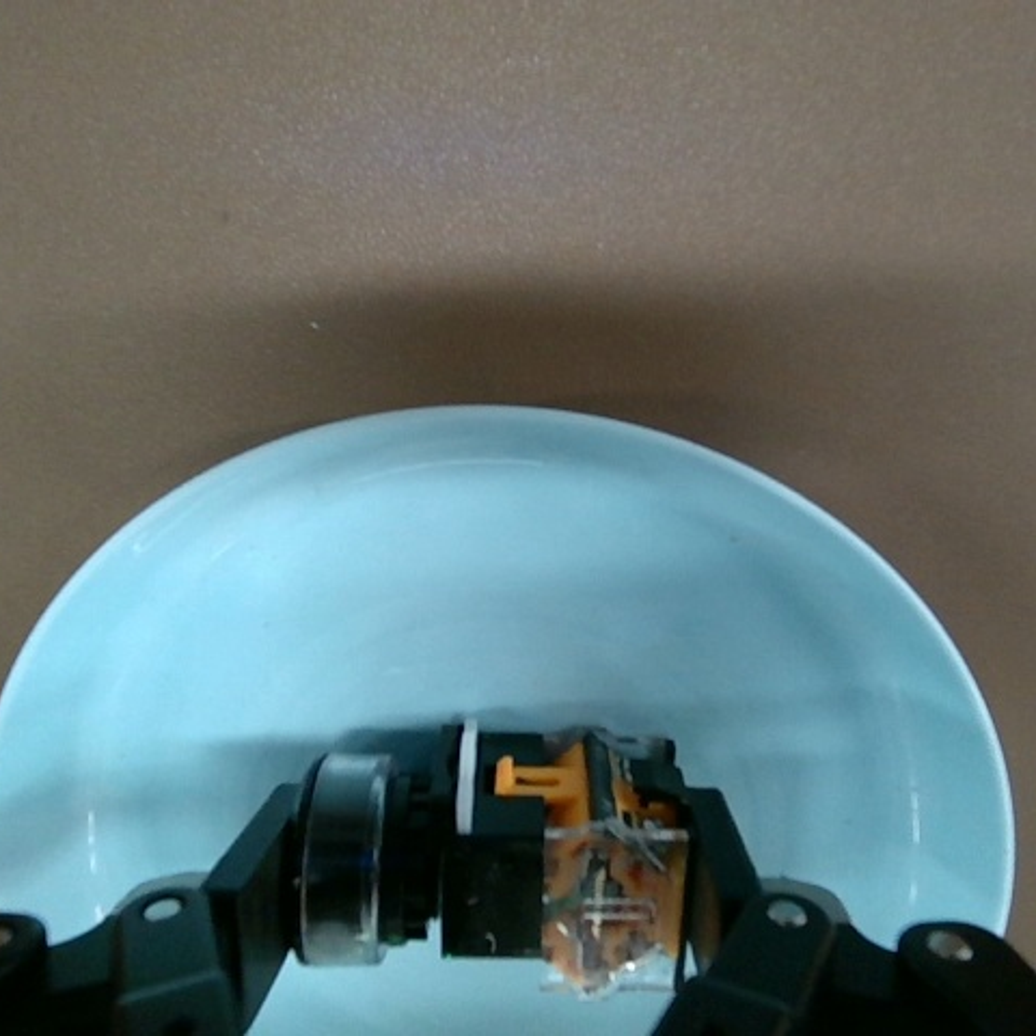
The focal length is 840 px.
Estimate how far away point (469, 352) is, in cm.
14.2
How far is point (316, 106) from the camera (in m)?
0.130
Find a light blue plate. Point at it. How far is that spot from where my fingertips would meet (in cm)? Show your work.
Where the fingertips would meet: at (504, 825), depth ~ 16.4 cm
Light blue plate: at (508, 566), depth ~ 15.1 cm
Ahead = object depth - fingertip depth = 15.1 - 16.4 = -1.3 cm
Right of the fingertips ~ 0.2 cm
Down from the fingertips ~ -5.2 cm
Distance = sqrt(ahead**2 + right**2 + down**2) = sqrt((-1.3)**2 + 0.2**2 + (-5.2)**2) = 5.4 cm
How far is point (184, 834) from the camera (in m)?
0.164
